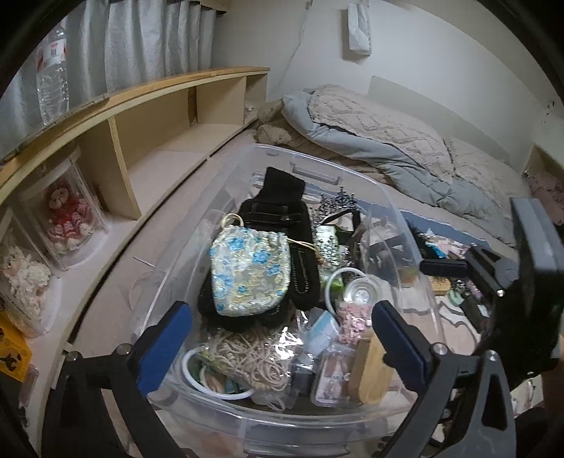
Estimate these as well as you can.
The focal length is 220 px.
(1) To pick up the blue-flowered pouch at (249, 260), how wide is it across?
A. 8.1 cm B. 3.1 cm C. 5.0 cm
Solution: A
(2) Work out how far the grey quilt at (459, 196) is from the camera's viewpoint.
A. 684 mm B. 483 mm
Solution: A
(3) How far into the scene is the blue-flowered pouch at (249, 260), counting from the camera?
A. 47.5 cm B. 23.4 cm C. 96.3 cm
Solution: B
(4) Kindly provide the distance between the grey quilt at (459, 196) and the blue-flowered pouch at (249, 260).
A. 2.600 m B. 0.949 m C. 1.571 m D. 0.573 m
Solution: B
